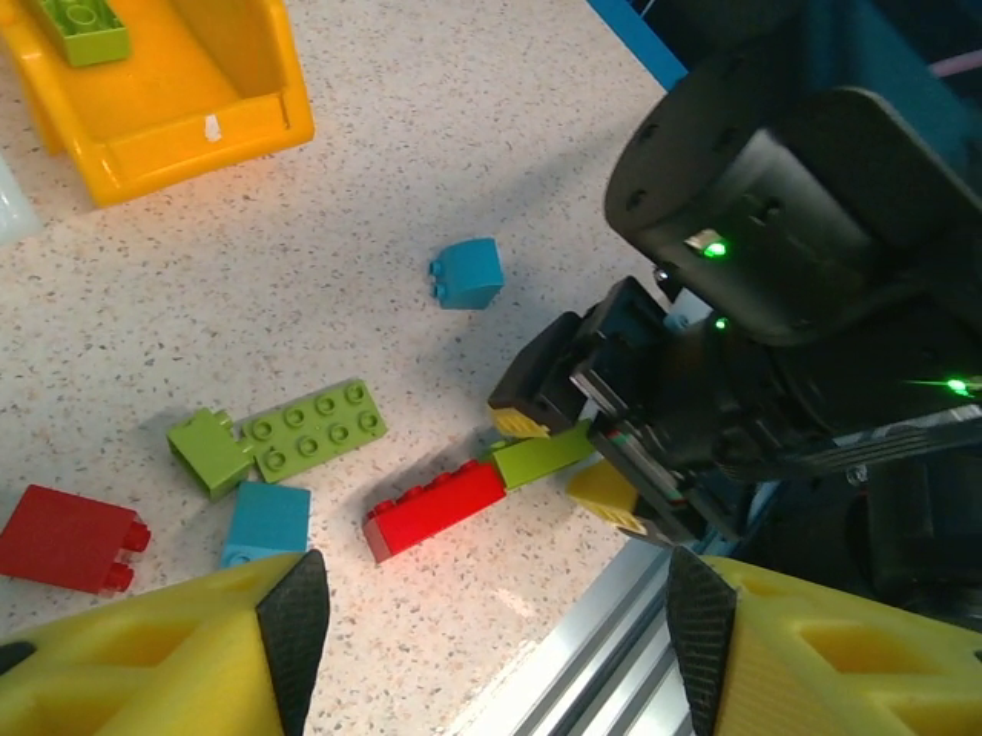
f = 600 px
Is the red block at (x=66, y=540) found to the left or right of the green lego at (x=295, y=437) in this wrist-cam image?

Left

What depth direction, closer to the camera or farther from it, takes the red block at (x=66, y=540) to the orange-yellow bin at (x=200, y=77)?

Farther

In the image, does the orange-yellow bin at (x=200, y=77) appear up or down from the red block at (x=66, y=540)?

Up

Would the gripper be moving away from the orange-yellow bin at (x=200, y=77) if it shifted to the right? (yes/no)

Yes

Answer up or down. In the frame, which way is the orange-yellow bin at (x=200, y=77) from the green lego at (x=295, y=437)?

Up

